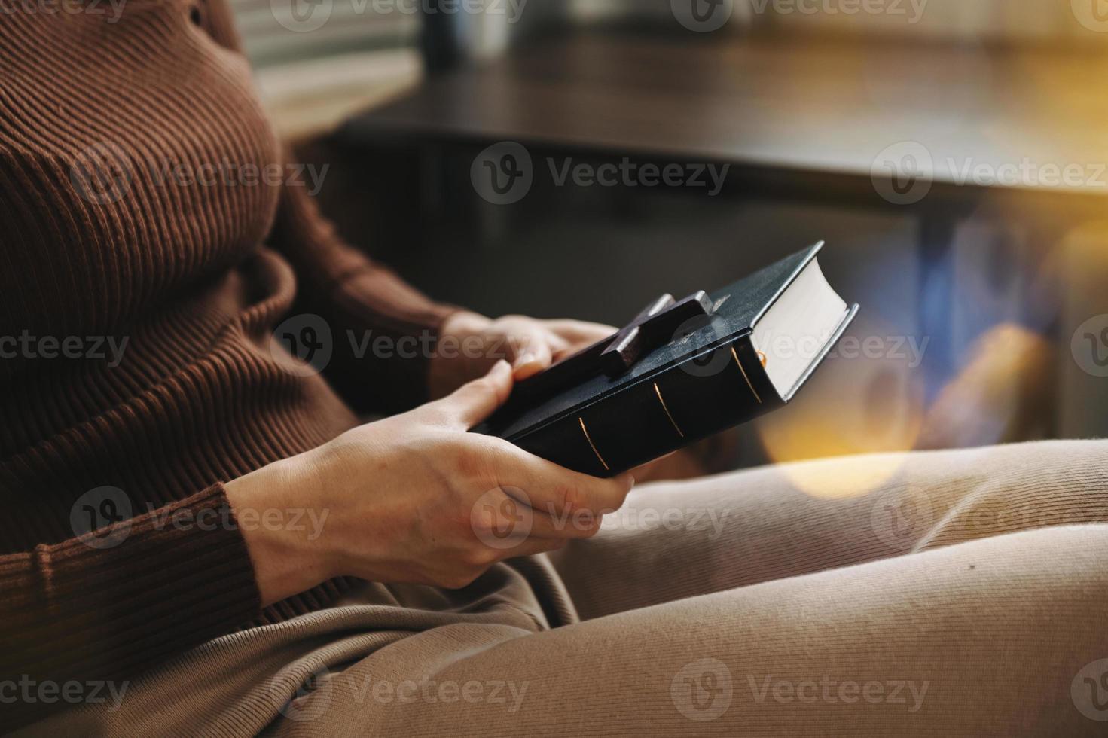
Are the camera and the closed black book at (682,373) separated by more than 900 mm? no
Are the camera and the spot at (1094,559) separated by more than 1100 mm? no
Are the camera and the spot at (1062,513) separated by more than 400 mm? yes
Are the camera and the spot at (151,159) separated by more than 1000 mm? no
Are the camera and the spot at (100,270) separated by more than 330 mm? yes
